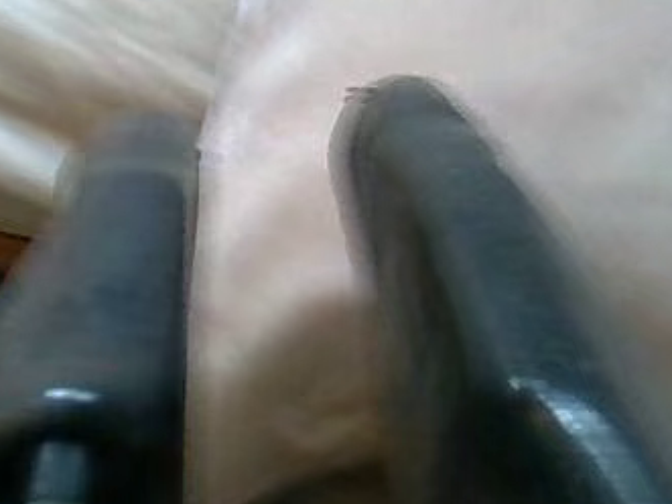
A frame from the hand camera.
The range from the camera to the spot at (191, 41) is 24 cm.
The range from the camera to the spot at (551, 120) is 13 cm.
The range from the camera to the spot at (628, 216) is 14 cm.
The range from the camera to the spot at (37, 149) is 25 cm.
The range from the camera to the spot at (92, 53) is 25 cm.
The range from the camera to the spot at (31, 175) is 25 cm.
